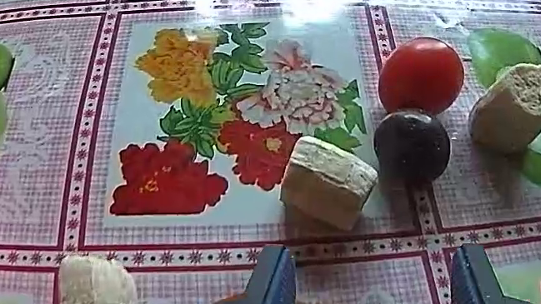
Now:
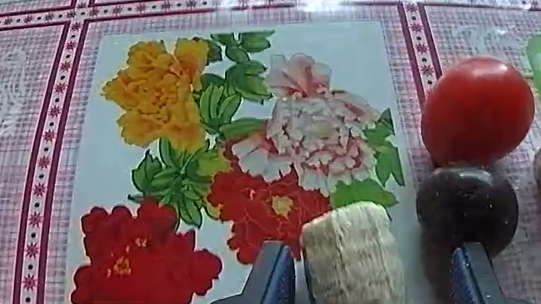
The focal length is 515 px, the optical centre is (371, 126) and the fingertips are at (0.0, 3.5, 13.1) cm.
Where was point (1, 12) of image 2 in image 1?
[46, 4]
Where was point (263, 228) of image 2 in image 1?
[260, 159]
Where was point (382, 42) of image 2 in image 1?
[351, 32]
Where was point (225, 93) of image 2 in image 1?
[231, 66]
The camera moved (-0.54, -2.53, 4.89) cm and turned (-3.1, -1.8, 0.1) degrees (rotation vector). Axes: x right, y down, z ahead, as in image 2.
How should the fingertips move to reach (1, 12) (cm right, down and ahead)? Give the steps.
In image 1: (46, 4)
Lens distortion: too large to triangulate
Depth ≈ 15.9 cm
Right of the camera ≈ -14.5 cm
Down from the camera ≈ -4.4 cm
Offset = (right, down, depth) - fingertips = (-14.5, -4.4, 15.9) - (0.0, 3.5, 13.1) = (-14.5, -7.9, 2.8) cm
Between the fingers? no
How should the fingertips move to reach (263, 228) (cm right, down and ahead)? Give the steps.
In image 1: (260, 159)
Lens distortion: small
Without the rotation = (260, 159) rotated by (3.1, 1.8, -0.1) degrees = (277, 131)
Disparity in y = 131 - 228 = -97 px
Pixels from centre = 131 - 126 = 5 px
Depth = (focal length × move down - pixels from centre × move ahead) / disparity = (515 × (-2.53) - 5 × 4.89) / (-97) = (-1302.95 - 24.45) / (-97) = -1327.4 / (-97) = 13.7 cm
Right of the camera = (x - centre x) × depth / focal length = (263 - 371) × 13.7 / 515 = -2.9 cm
Down from the camera = (y - centre y) × depth / focal length = (228 - 126) × 13.7 / 515 = 2.7 cm
Offset = (right, down, depth) - fingertips = (-2.9, 2.7, 13.7) - (0.0, 3.5, 13.1) = (-2.9, -0.8, 0.6) cm
Between the fingers? maybe
